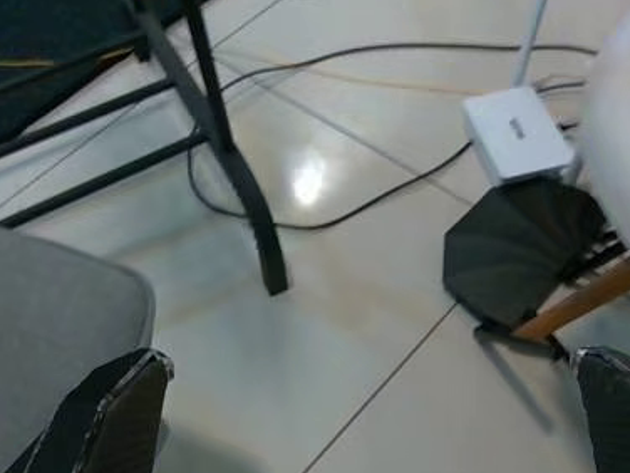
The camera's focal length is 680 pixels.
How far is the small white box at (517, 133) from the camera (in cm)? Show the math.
Real size: about 10.7 cm
Edge pixels: (476, 144), (555, 124)
Size in the image = sqrt((555 - 476)^2 + (144 - 124)^2) = 81 px
Depth = focal length * real size / size in the image = 680 * 10.7 / 81 = 89.8 cm
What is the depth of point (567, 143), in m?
0.882
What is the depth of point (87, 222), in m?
0.897
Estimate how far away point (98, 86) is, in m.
1.029
